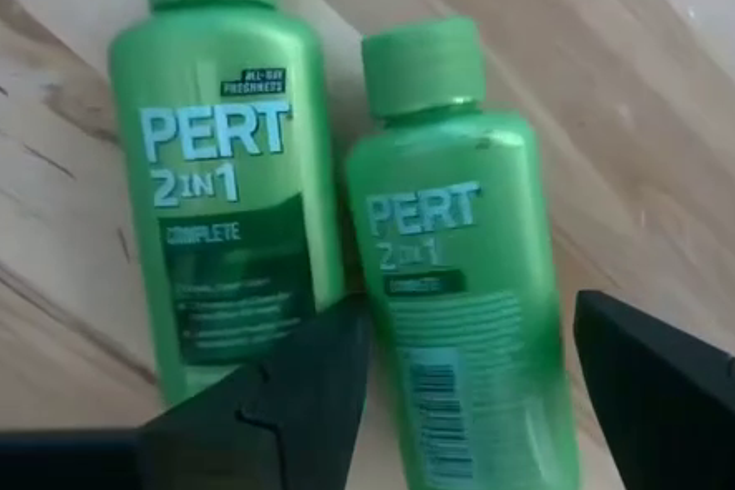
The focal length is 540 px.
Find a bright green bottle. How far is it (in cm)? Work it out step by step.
Location: (447, 203)
Edge pixels: (367, 284), (551, 258)
Size in pixels = sqrt((551 - 367)^2 + (284 - 258)^2) = 186 px
Actual size ≈ 3.6 cm
Depth = focal length * actual size / size in pixels = 540 * 3.6 / 186 = 10.5 cm
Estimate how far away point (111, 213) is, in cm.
11.9
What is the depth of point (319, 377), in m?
0.07
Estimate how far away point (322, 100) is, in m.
0.10
